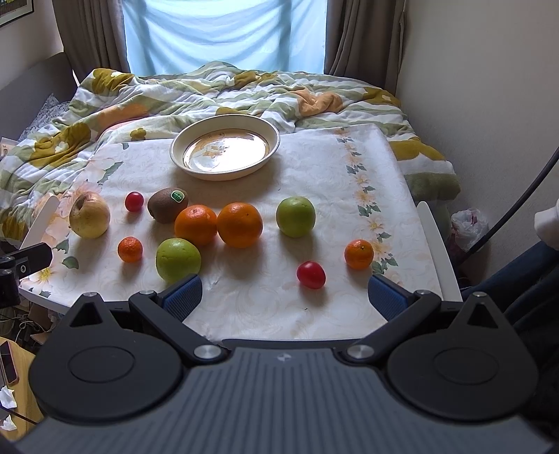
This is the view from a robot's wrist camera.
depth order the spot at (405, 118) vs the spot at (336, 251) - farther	the spot at (405, 118)
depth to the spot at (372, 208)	15in
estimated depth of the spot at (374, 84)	54in
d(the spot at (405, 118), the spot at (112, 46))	66in
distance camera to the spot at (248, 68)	57in
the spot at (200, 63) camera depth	55in
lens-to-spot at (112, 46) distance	42in
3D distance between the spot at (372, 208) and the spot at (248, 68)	57in
